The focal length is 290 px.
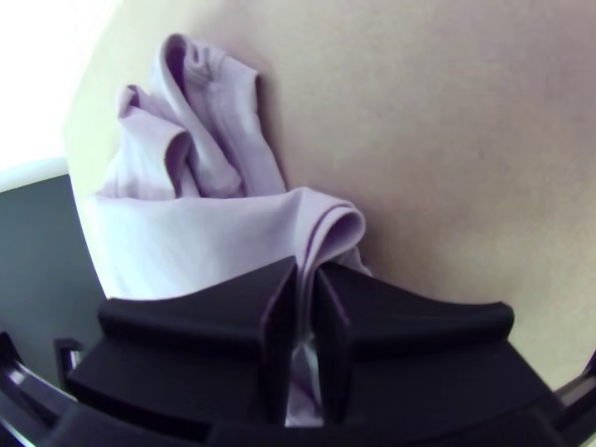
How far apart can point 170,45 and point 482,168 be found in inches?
5.59

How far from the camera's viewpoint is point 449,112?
77 mm

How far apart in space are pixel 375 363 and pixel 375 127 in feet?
0.262

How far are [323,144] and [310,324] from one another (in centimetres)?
6.8

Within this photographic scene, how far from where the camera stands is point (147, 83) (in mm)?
180

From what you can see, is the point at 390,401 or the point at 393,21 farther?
the point at 393,21

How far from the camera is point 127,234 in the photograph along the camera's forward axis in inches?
6.64

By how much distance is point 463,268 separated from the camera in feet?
0.297

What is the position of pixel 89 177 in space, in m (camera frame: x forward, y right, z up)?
(0.368, -0.339, 0.063)

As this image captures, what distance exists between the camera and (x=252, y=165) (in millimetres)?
122

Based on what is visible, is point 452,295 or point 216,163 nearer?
point 452,295

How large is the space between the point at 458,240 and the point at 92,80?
0.431 metres

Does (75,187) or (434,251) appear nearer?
(434,251)

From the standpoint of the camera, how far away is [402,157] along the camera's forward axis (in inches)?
3.64

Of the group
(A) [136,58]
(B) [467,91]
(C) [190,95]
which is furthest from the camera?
(A) [136,58]

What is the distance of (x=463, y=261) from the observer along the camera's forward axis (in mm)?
90

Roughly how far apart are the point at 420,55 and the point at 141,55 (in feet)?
0.709

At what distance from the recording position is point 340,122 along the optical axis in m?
0.102

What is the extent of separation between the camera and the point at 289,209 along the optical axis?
0.365ft

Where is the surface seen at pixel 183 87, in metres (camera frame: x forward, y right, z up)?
(0.117, -0.056, 0.064)

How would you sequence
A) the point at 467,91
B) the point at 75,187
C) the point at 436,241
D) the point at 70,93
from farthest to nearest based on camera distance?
the point at 75,187 > the point at 70,93 > the point at 436,241 > the point at 467,91

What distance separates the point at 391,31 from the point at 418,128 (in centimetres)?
3.6

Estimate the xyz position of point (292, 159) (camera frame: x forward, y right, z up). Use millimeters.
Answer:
(118, -2, 27)
